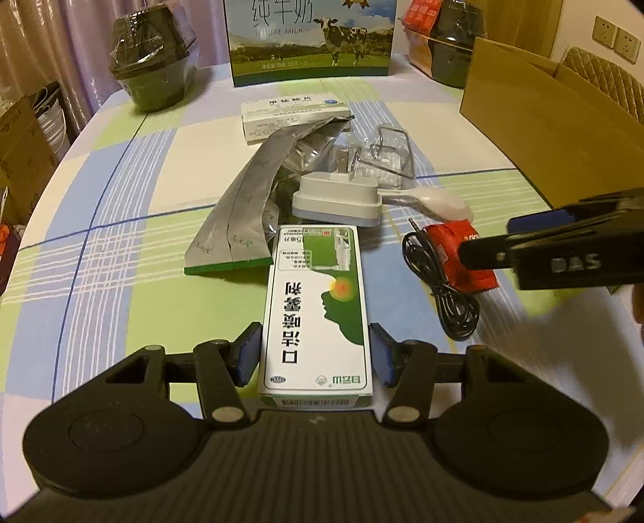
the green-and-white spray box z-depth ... 6.0 inches
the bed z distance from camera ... Bed not visible
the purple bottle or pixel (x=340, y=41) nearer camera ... Not found
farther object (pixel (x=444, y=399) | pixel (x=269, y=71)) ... Pixel (x=269, y=71)
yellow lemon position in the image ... Not in this picture
